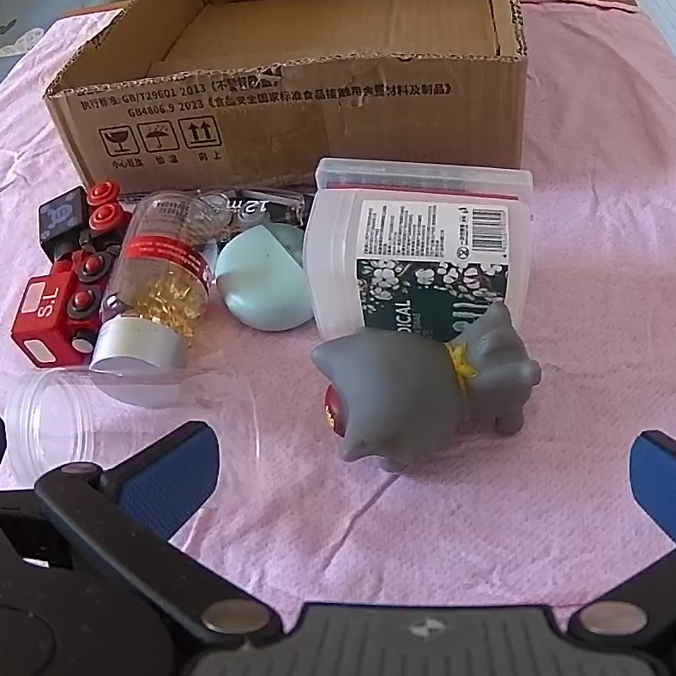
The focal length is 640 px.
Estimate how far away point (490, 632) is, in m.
0.054
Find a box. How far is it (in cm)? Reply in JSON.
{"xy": [278, 10], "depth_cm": 47.0}
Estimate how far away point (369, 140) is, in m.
0.314
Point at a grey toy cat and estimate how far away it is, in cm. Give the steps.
Location: (397, 401)
Endpoints: (328, 417), (528, 355)
Size in the image = sqrt((528 - 328)**2 + (417 - 355)**2) = 209 px
True size ~ 7.3 cm
Depth = focal length * true size / size in the image = 640 * 7.3 / 209 = 22.4 cm
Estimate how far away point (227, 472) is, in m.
0.236
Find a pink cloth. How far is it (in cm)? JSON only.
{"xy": [660, 316], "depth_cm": 28.2}
